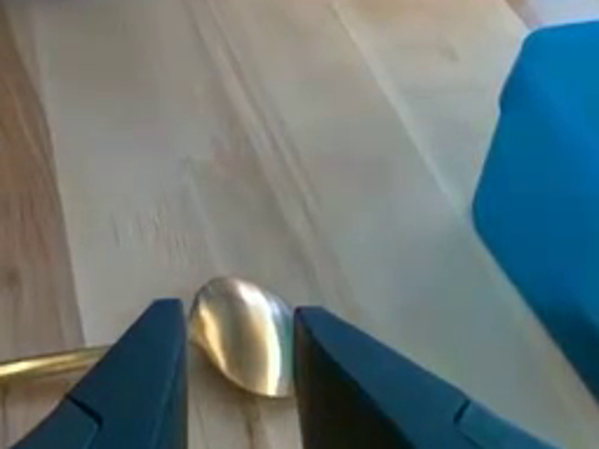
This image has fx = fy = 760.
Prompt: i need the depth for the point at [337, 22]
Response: around 0.34m

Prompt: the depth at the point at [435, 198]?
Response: around 0.28m

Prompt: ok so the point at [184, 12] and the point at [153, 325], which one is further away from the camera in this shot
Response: the point at [184, 12]

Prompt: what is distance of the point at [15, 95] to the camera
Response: around 0.27m

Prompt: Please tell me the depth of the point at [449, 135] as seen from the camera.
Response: around 0.31m

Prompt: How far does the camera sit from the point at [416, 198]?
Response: around 0.28m

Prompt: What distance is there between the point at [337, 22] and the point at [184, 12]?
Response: around 0.07m

